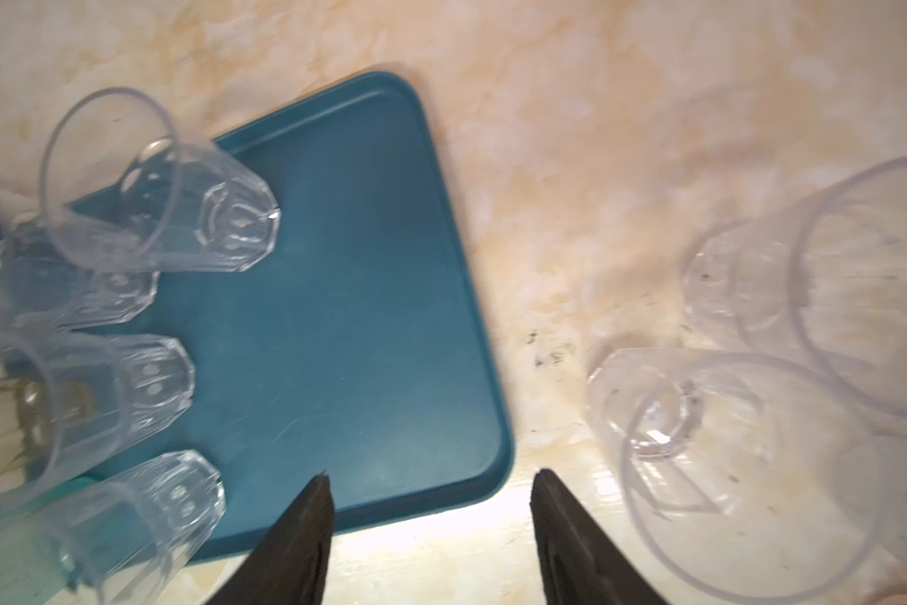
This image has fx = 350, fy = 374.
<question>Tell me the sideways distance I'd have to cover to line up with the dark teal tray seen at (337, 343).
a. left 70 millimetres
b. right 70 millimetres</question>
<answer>a</answer>
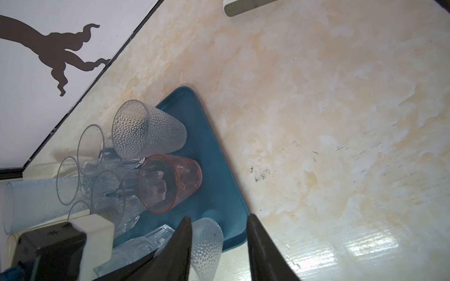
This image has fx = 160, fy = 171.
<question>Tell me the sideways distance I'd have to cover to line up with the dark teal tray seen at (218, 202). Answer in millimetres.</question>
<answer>Left 4 millimetres</answer>
